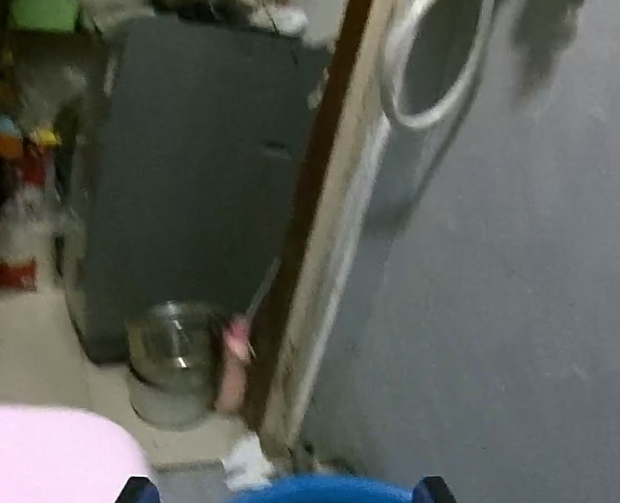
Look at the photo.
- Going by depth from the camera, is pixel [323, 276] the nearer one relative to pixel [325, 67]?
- Yes
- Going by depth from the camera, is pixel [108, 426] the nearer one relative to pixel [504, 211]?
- Yes
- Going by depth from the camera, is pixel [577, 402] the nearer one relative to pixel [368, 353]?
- Yes
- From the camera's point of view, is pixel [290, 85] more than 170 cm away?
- No
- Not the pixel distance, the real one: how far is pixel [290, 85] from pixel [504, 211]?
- 63.1 cm
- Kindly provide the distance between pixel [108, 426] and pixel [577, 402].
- 55.8 cm
